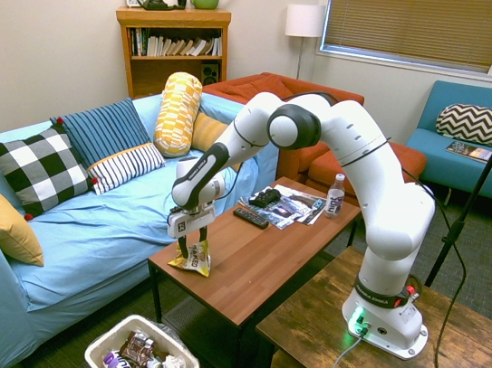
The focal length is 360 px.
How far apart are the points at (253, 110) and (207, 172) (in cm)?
20.5
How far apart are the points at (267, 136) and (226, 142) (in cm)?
11.1
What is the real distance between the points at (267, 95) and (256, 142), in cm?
11.7
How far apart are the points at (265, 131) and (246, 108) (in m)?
0.075
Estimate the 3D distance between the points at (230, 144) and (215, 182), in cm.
18.4
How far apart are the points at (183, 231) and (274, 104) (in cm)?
53.4
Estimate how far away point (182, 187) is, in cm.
104.4
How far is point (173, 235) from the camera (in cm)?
118.6
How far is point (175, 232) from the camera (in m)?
1.186
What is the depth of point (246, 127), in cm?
91.1
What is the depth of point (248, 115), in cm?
89.8
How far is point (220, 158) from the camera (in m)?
0.952
